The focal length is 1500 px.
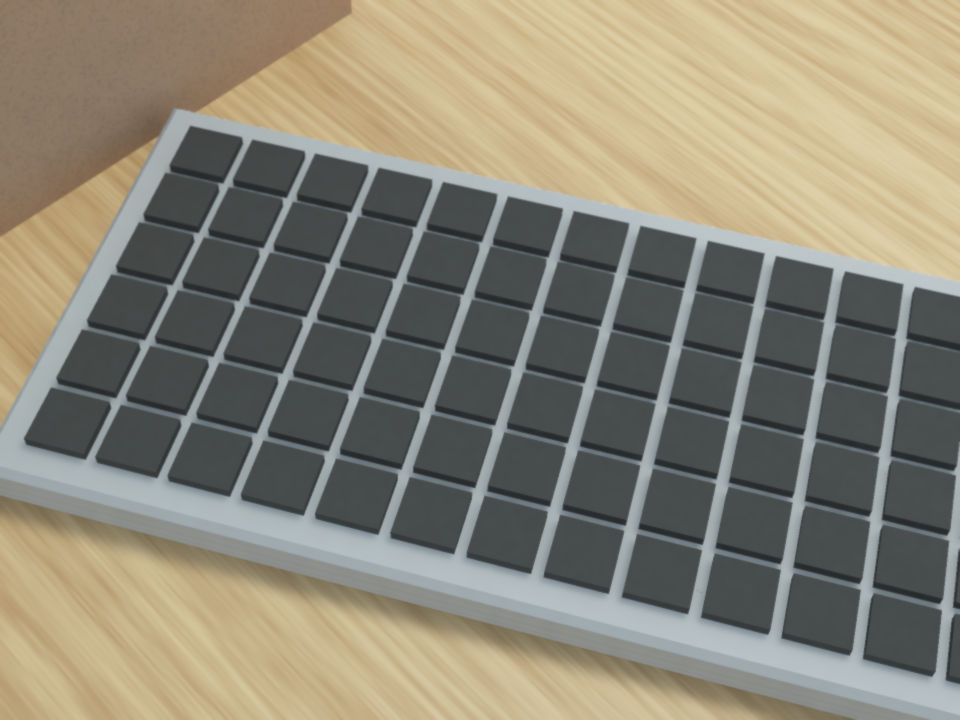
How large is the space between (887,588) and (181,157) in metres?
0.225

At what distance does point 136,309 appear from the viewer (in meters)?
0.395

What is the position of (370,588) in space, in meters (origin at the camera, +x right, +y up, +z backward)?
(-0.027, -0.056, -0.364)

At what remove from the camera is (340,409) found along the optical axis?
14.89 inches

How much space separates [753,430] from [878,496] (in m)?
0.034

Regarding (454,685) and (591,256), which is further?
(591,256)

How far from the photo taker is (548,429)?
14.81 inches

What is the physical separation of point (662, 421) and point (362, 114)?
14.6 centimetres

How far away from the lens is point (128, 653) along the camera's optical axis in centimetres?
35.7

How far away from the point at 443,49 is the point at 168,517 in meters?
0.189

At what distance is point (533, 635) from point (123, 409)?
11.7 centimetres

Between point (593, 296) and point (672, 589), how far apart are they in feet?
0.287

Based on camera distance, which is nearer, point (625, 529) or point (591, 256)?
point (625, 529)

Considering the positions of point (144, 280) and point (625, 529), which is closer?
point (625, 529)

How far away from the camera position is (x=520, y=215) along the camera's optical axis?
1.366 ft

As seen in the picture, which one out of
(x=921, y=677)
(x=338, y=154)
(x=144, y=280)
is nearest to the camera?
(x=921, y=677)

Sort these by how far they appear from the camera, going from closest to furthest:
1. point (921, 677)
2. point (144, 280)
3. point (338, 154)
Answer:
point (921, 677)
point (144, 280)
point (338, 154)

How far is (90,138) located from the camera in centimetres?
43.2

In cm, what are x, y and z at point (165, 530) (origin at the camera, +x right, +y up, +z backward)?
(-7.7, -4.2, -36.9)

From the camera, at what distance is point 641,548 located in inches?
14.07

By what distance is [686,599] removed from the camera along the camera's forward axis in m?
0.350

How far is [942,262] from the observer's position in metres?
0.432

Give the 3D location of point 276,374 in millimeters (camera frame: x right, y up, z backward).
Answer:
(-53, -4, -387)
